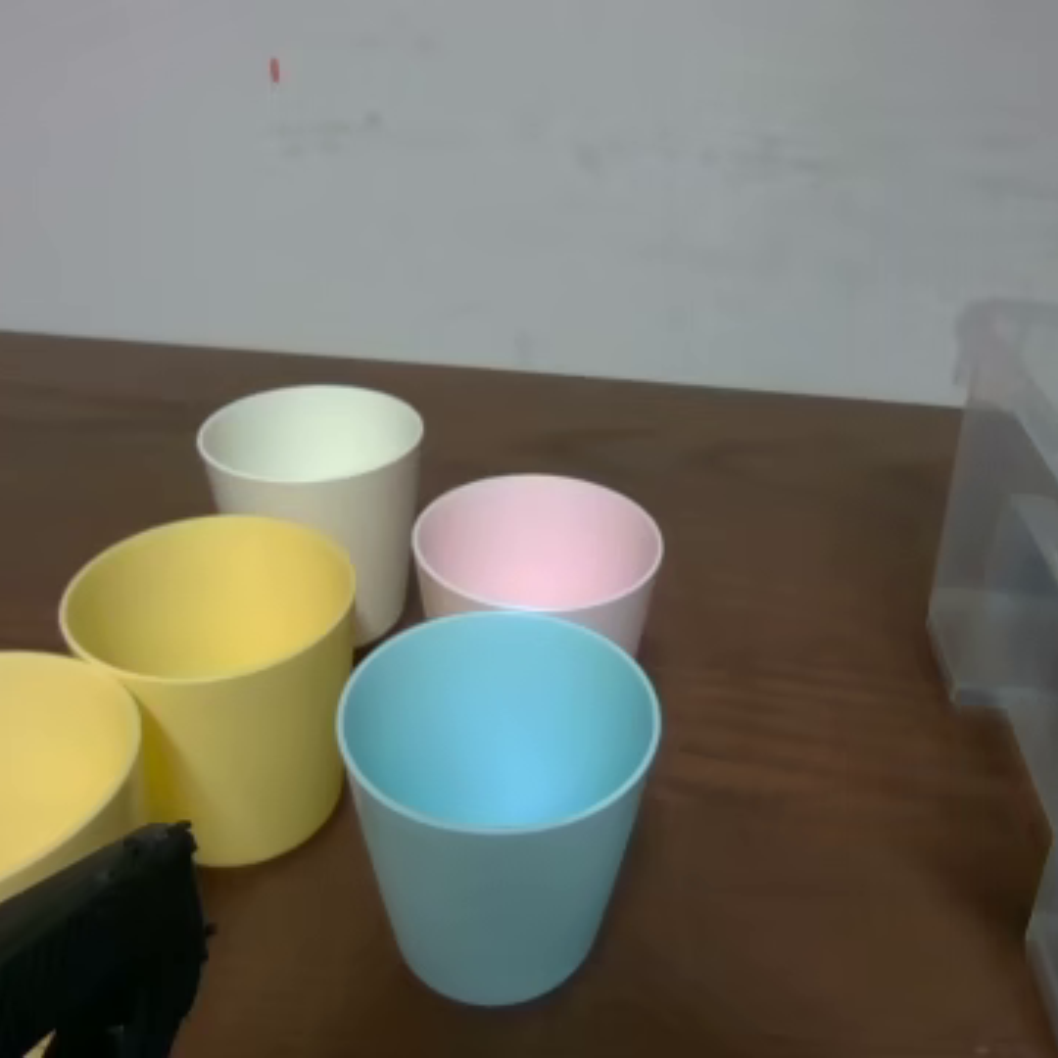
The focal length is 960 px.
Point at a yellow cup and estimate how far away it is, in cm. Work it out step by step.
Position in the image: (204, 612)
Opposite edges: (169, 524), (319, 824)
Size in pixels = √((319 - 169)² + (824 - 524)²) = 335 px
Physical size ≈ 10.1 cm
Distance from the camera = focal length · physical size / size in pixels = 960 · 10.1 / 335 = 28.9 cm
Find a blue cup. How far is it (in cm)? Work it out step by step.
Position in the image: (498, 709)
Opposite edges: (422, 976), (531, 617)
Size in pixels = √((531 - 422)² + (976 - 617)²) = 375 px
Physical size ≈ 9.8 cm
Distance from the camera = focal length · physical size / size in pixels = 960 · 9.8 / 375 = 25.1 cm
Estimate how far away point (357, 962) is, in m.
0.261
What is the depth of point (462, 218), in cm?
56.4
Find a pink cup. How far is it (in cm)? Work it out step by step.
Position in the image: (530, 542)
Opposite edges: (416, 532), (653, 574)
Size in pixels = √((653 - 416)² + (574 - 532)²) = 241 px
Physical size ≈ 7.6 cm
Distance from the camera = focal length · physical size / size in pixels = 960 · 7.6 / 241 = 30.3 cm
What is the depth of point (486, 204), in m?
0.559
